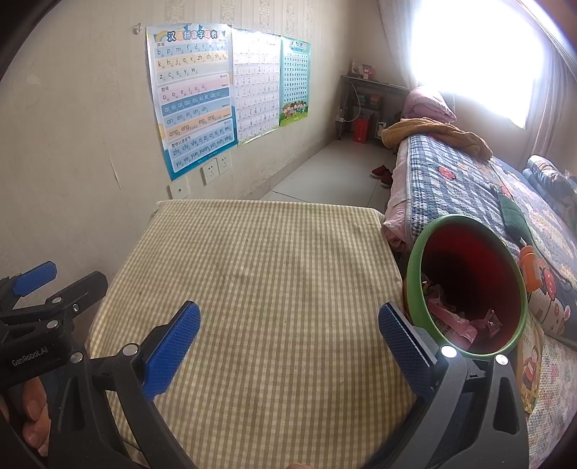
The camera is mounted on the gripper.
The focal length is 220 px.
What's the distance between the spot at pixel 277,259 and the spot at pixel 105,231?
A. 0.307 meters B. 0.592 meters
B.
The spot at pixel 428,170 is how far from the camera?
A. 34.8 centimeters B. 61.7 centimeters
B.
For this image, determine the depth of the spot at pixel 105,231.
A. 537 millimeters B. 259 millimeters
A.
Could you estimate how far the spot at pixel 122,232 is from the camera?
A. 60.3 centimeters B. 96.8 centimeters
A.
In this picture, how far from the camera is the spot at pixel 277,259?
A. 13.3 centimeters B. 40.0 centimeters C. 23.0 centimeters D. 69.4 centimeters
B.
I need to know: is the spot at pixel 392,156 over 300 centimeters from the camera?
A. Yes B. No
B.
